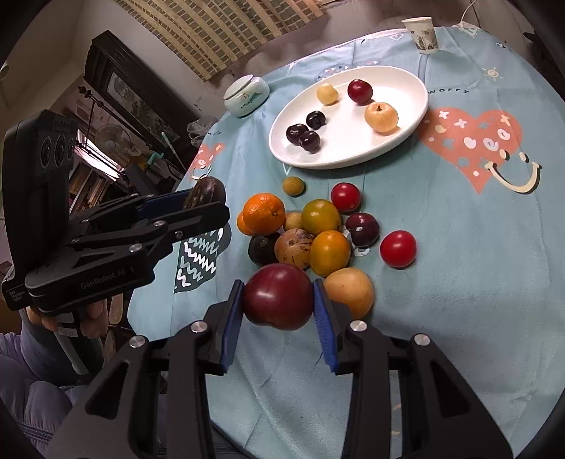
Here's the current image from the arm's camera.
How far away from the viewer does the dark red plum located at <278, 296> sit? 4.0 in
Less than 20 in from the camera: is that where the surface at <183, 304> is? (Y/N) Y
distance the surface at <205, 280> and the dark red plum located at <278, 296> 9.3 in
Distance of the surface at <372, 292> from the lens? 6.1 in
Out of the surface at <229, 186> and the surface at <168, 63>, which one is the farther away? The surface at <168, 63>
Identify whichever of the surface at <201, 122> and the surface at <205, 280> lies farther from the camera. The surface at <201, 122>
What depth would a depth sensor at the camera report for the surface at <377, 305>? 6.4 in
Measure the surface at <377, 305> to the surface at <372, 292>, straight line. 0.7 in
